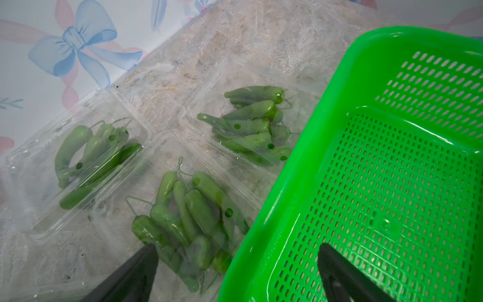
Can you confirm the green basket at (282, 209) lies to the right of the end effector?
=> Yes
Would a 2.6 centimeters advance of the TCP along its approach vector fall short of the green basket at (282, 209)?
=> Yes
